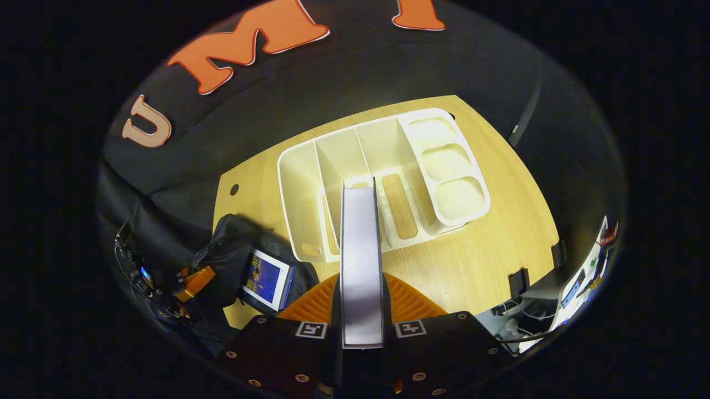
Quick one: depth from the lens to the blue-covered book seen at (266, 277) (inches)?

14.8in

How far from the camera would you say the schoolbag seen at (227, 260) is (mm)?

293mm

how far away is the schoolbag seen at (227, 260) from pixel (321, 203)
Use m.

0.286m

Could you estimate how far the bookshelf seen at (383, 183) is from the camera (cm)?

43.2cm

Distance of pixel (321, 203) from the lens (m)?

0.457m

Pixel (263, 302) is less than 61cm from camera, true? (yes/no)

yes

